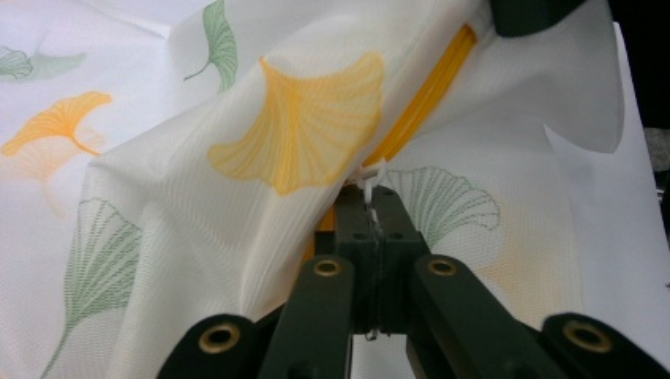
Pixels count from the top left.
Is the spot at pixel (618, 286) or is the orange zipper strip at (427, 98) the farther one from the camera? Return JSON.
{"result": "spot at pixel (618, 286)"}
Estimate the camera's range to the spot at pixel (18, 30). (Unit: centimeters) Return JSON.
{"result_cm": 24.9}
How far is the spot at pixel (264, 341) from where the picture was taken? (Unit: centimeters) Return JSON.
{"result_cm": 6.0}
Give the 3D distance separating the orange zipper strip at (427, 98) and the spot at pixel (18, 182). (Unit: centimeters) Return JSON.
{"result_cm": 19.1}
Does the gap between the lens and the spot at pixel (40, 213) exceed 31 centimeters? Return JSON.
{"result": false}
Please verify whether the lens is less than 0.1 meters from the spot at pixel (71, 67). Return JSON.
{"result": false}
